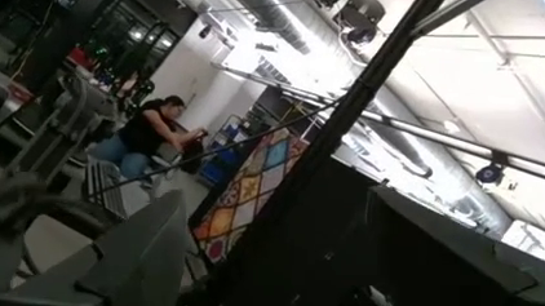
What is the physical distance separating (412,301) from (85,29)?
41.53 inches

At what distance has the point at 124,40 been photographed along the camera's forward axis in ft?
15.181

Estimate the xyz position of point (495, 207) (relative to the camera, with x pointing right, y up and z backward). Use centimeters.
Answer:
(251.6, -60.8, -500.4)

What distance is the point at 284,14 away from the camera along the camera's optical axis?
406.3 centimetres

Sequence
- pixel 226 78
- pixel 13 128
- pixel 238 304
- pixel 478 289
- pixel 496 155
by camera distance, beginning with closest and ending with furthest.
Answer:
pixel 478 289 → pixel 13 128 → pixel 496 155 → pixel 238 304 → pixel 226 78

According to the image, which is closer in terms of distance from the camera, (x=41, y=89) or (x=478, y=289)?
(x=478, y=289)

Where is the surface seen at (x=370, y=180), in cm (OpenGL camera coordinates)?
(72.9, -20.1, -326.4)

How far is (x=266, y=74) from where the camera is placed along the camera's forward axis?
203.72 inches

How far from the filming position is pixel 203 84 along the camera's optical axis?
497.2cm

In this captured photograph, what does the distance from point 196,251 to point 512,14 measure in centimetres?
336.4

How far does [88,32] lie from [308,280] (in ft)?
8.326

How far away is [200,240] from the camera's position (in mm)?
4377

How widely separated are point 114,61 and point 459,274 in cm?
502.0

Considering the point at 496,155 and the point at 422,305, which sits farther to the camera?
the point at 496,155

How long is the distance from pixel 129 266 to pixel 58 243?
306.1cm

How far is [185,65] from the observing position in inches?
192.21

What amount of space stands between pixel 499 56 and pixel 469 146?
70.2cm

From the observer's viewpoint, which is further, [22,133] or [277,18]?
[277,18]

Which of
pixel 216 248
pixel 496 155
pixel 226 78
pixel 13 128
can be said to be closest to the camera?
pixel 13 128

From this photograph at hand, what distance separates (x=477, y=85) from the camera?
364.9 cm

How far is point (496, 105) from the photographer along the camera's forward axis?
3.708m

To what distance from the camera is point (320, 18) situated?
162.40 inches

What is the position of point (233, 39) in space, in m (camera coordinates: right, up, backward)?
(-0.485, 1.382, -4.991)
